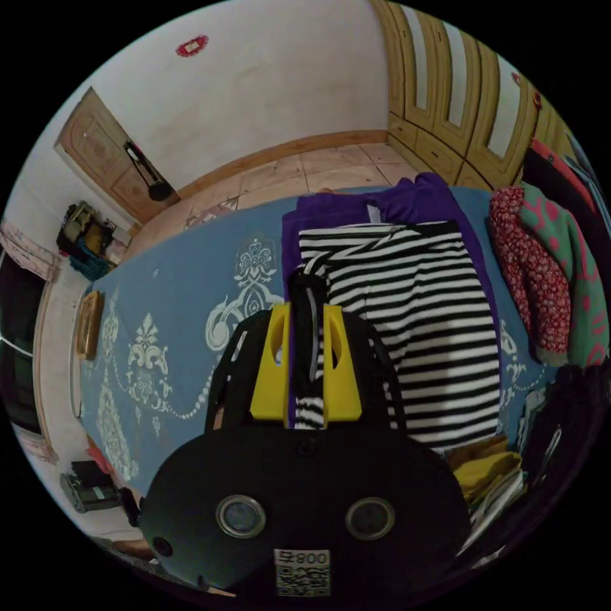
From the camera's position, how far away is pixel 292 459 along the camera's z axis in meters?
0.042
